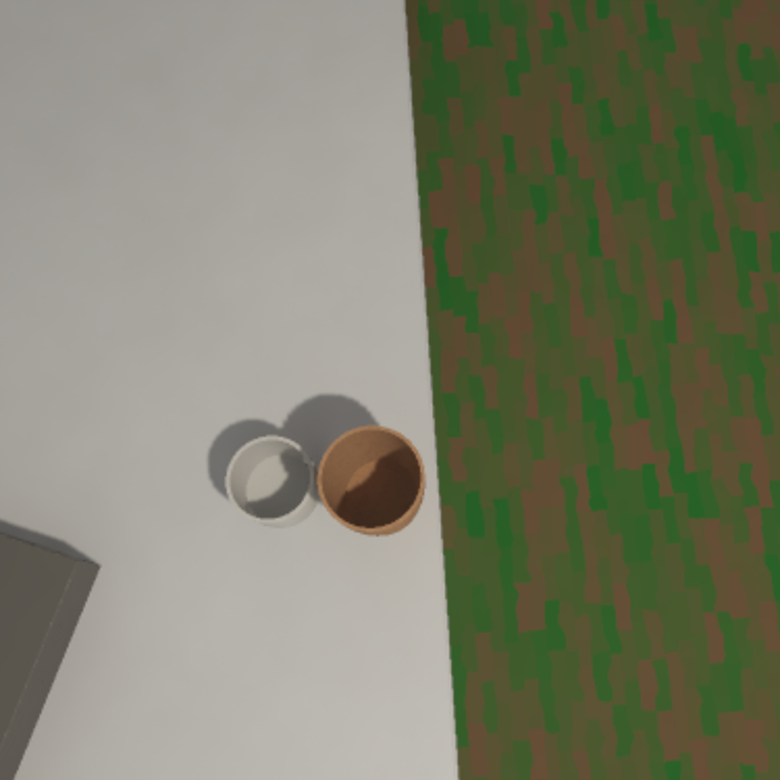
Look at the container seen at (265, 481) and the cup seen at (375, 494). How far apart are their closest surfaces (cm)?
0.8 centimeters
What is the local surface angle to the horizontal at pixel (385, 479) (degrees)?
0 deg
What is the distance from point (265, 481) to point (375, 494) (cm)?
6.1 centimeters
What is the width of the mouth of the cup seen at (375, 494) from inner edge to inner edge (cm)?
4.8 centimeters
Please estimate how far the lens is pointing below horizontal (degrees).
75 deg
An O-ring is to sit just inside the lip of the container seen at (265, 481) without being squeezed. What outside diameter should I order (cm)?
4.1 centimeters
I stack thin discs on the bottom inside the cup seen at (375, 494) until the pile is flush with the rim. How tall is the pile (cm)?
5.8 centimeters
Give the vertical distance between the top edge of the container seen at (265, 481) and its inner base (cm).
3.2 centimeters
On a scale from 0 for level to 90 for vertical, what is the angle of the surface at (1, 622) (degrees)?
0 deg
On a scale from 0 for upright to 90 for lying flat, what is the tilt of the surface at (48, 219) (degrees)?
90 deg
